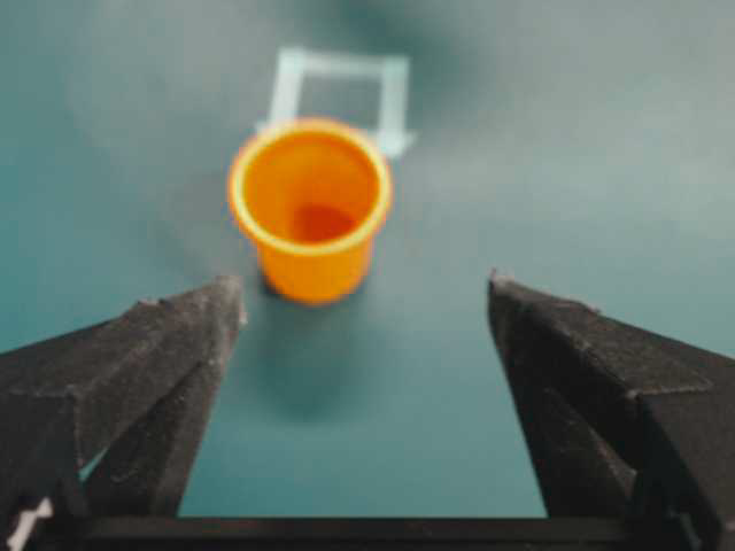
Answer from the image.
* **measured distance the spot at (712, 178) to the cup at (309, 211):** 8 inches
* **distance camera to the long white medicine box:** not visible
